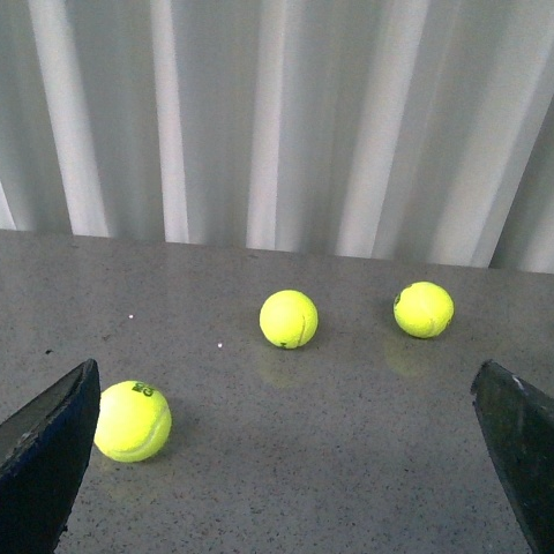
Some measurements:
To be in line with the yellow ball @ 133,426, the fingertips should slide 94 mm to the left.
The tool-frame vertical offset from the gripper line to the yellow ball @ 133,426 comes out to 209 mm down.
The remaining forward travel before the fingers are even with the yellow ball @ 133,426 is 180 mm.
